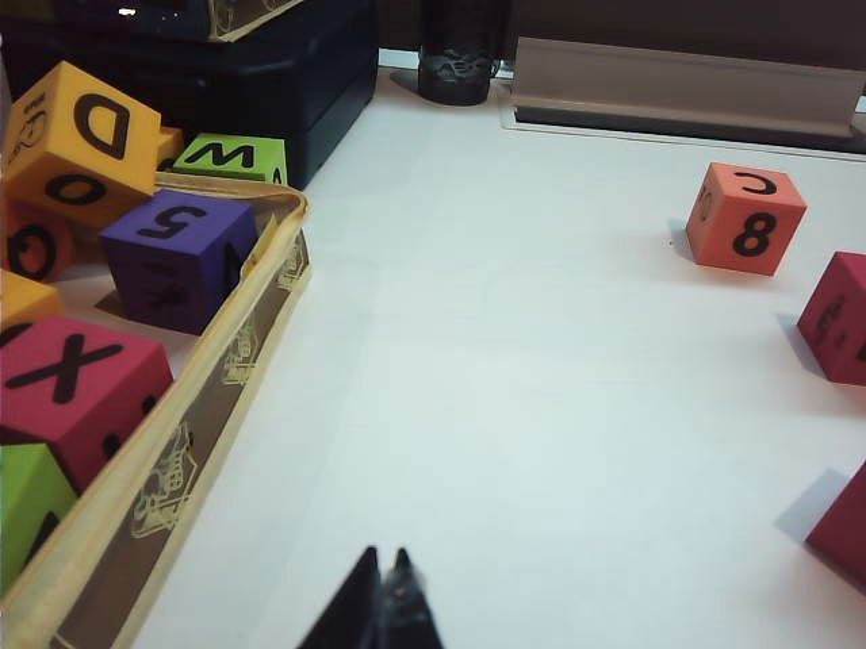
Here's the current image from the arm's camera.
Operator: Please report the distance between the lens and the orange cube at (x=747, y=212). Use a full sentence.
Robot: The orange cube at (x=747, y=212) appears at a camera distance of 15.0 in.
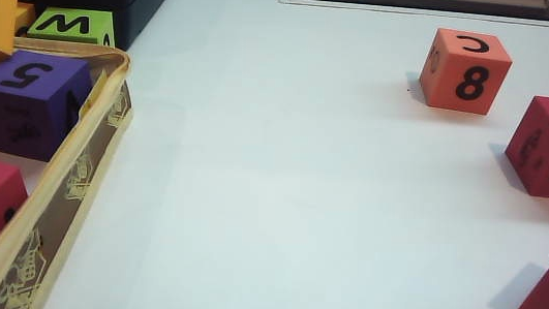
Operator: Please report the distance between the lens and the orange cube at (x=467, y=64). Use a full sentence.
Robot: The orange cube at (x=467, y=64) appears at a camera distance of 14.9 in.
